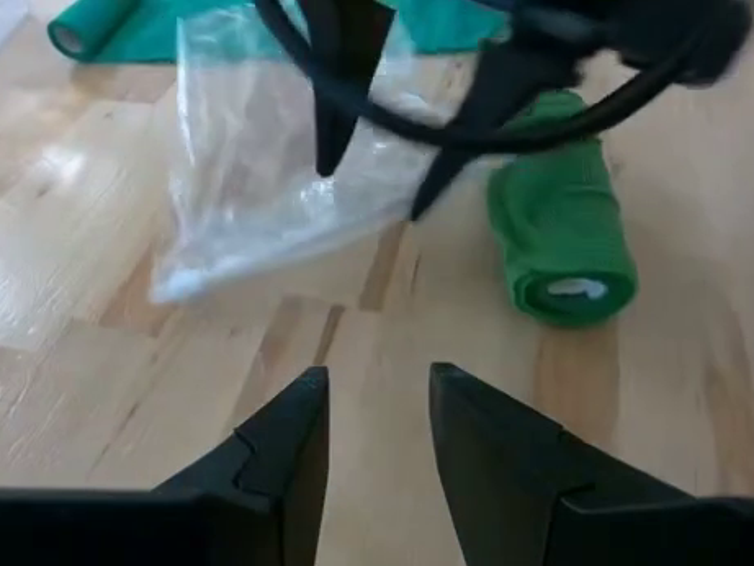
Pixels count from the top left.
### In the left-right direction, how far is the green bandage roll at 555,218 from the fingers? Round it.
Right 3in.

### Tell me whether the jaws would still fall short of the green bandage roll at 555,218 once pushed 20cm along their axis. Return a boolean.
False

